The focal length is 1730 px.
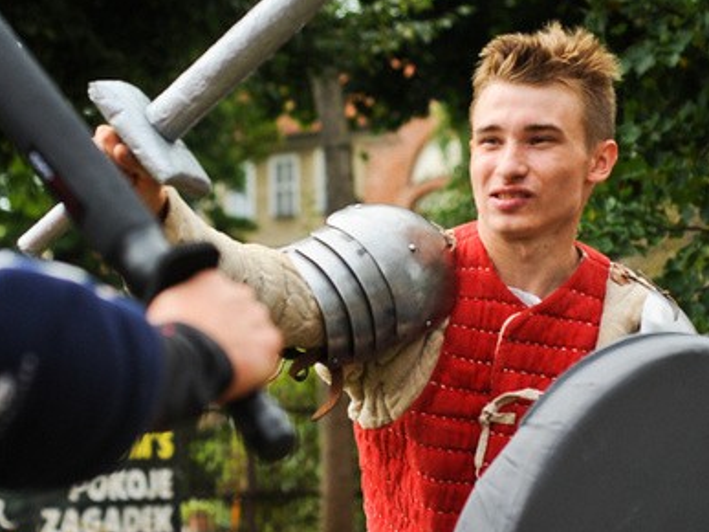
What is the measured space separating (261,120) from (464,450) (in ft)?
44.9

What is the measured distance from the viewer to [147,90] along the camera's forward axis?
9154mm

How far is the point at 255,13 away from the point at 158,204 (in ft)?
1.07

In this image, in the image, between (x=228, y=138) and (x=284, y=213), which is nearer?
(x=228, y=138)

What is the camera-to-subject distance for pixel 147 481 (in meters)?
13.3

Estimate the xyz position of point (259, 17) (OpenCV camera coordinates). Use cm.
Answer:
(-14, -37, 259)

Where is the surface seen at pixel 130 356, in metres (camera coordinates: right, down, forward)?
(-0.19, 0.08, 1.46)

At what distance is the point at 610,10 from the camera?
5.73 meters

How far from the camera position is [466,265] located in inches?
125

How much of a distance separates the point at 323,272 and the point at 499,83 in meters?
0.57

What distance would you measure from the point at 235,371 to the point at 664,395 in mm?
1267

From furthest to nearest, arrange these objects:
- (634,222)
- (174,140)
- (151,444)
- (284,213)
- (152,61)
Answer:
(284,213)
(151,444)
(152,61)
(634,222)
(174,140)

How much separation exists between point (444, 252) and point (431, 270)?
6 centimetres

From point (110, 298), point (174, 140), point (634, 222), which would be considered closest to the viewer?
point (110, 298)

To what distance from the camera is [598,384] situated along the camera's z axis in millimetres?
2639

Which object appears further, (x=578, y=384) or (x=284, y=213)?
(x=284, y=213)

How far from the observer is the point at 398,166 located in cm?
3251

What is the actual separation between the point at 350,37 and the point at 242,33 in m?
8.11

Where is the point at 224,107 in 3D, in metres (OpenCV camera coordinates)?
(-1.15, -1.40, 15.26)

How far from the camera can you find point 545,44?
319cm

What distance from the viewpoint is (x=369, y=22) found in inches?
426

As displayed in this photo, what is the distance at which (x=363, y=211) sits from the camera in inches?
118

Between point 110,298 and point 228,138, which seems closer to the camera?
point 110,298
